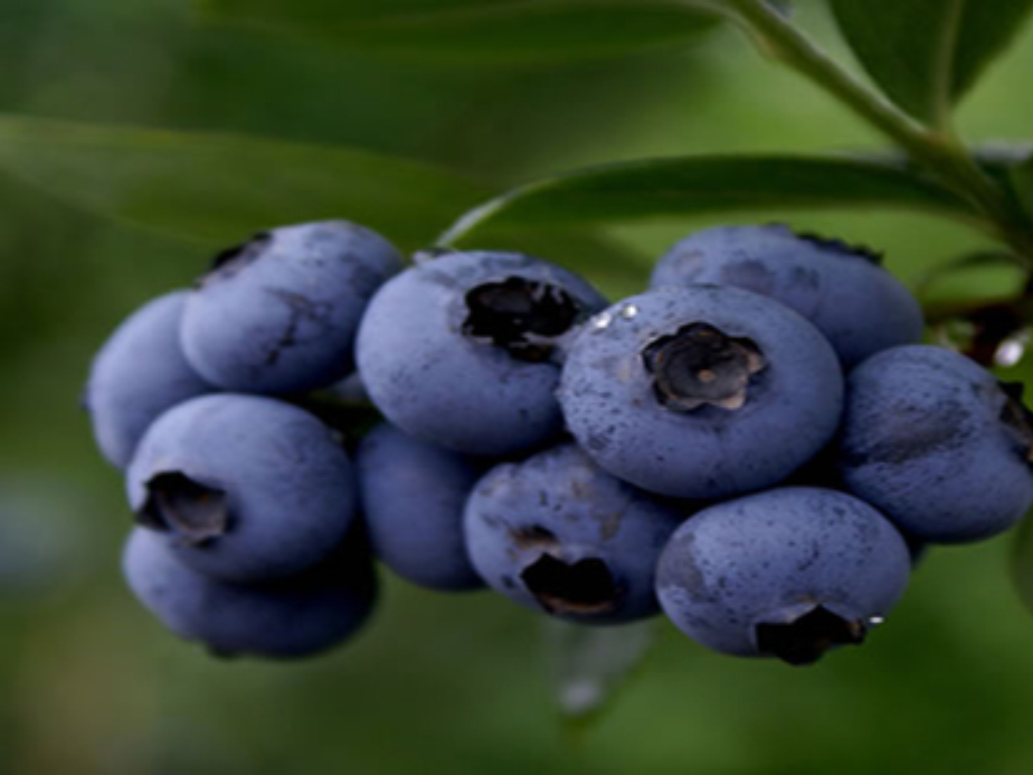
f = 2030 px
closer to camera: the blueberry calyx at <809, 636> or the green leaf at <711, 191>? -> blueberry calyx
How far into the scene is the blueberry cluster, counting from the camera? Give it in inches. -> 4.8
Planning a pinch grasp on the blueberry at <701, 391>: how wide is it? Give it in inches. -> 0.6
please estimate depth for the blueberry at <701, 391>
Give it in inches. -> 4.4
